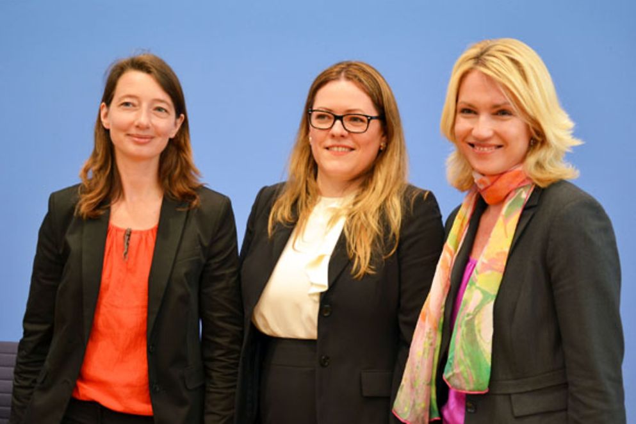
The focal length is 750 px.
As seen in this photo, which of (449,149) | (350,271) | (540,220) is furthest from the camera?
(449,149)

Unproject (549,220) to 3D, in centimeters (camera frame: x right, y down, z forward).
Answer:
(55, 2, 176)

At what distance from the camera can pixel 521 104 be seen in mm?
1819

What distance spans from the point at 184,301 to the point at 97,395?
0.36 metres

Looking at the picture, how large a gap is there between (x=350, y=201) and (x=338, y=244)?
163mm

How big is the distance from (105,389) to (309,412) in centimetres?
59

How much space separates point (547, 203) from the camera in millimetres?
1790

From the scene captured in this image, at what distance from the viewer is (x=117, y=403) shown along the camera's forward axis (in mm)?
2129

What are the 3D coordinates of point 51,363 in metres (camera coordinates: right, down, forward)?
(-0.78, 0.44, 2.18)

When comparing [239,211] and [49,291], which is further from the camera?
[239,211]

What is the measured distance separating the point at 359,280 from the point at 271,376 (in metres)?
0.39

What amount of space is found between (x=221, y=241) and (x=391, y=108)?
656mm

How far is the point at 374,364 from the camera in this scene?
2102 millimetres

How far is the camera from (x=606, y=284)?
5.51ft

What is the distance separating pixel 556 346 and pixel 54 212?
1.50 m

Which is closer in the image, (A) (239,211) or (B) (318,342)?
(B) (318,342)

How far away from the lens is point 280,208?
2.34 m

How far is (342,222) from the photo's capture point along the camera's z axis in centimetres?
222

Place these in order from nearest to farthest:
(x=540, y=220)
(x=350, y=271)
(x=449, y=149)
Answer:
1. (x=540, y=220)
2. (x=350, y=271)
3. (x=449, y=149)

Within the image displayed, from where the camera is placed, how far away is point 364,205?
2.20 meters

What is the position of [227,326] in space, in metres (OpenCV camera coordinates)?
(-0.28, 0.35, 2.28)

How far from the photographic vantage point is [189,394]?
221 cm

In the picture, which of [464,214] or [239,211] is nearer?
[464,214]
